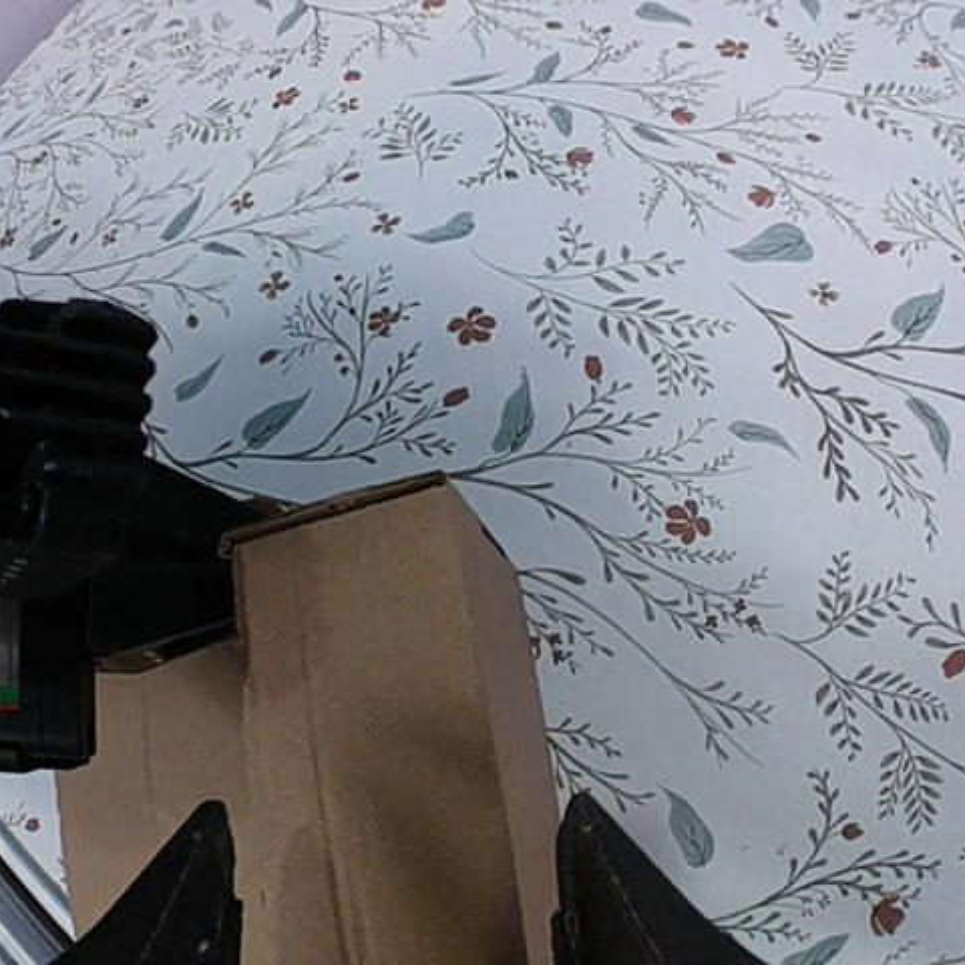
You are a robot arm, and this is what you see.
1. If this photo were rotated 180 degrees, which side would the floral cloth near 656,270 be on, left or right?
left
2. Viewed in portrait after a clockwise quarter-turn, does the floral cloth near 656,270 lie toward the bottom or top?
bottom
